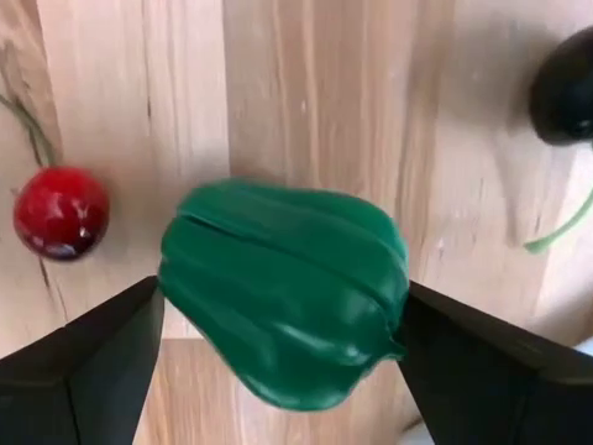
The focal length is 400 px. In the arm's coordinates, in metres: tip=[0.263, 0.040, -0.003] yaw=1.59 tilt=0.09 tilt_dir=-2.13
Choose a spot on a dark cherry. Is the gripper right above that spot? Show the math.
Dark cherry: at (577, 85)
Where the gripper would land: (277, 291)
Offset right in the image ≈ 0.060 m
Offset up in the image ≈ 0.053 m
Image right, in the arm's axes = (cos(yaw), sin(yaw)) = (cos(1.59), sin(1.59)) = (-0.019, 1.000)
Image up, in the arm's axes = (-sin(yaw), cos(yaw)) = (-1.000, -0.019)
Move = offset right × image right + offset up × image up = 0.060 × (-0.019, 1.000) + 0.053 × (-1.000, -0.019) = (-0.054, 0.059) m
Goal = tip + move = (0.263, 0.040) + (-0.054, 0.059) = (0.209, 0.099) m
Distance to move = √((-0.054)² + 0.059²) = 0.080 m
Lined up (within 0.02 m)? 0.080 ≥ 0.02, so no
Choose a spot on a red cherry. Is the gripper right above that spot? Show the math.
Red cherry: at (61, 211)
Where the gripper would land: (277, 291)
Offset right in the image ≈ -0.052 m
Offset up in the image ≈ 0.025 m
Image right, in the arm's axes = (cos(yaw), sin(yaw)) = (cos(1.59), sin(1.59)) = (-0.019, 1.000)
Image up, in the arm's axes = (-sin(yaw), cos(yaw)) = (-1.000, -0.019)
Move = offset right × image right + offset up × image up = -0.052 × (-0.019, 1.000) + 0.025 × (-1.000, -0.019) = (-0.024, -0.052) m
Goal = tip + move = (0.263, 0.040) + (-0.024, -0.052) = (0.239, -0.012) m
Distance to move = √((-0.024)² + (-0.052)²) = 0.057 m
Lined up (within 0.02 m)? 0.057 ≥ 0.02, so no
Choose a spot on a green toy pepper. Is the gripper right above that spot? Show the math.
Green toy pepper: at (282, 291)
Where the gripper would land: (277, 291)
Offset right in the image ≈ 0.000 m
Offset up in the image ≈ 0.014 m
Image right, in the arm's axes = (cos(yaw), sin(yaw)) = (cos(1.59), sin(1.59)) = (-0.019, 1.000)
Image up, in the arm's axes = (-sin(yaw), cos(yaw)) = (-1.000, -0.019)
Move = offset right × image right + offset up × image up = 0.000 × (-0.019, 1.000) + 0.014 × (-1.000, -0.019) = (-0.014, 0.000) m
Goal = tip + move = (0.263, 0.040) + (-0.014, 0.000) = (0.249, 0.040) m
Distance to move = √((-0.014)² + 0.000²) = 0.014 m
Lined up (within 0.02 m)? 0.014 < 0.02, so yes
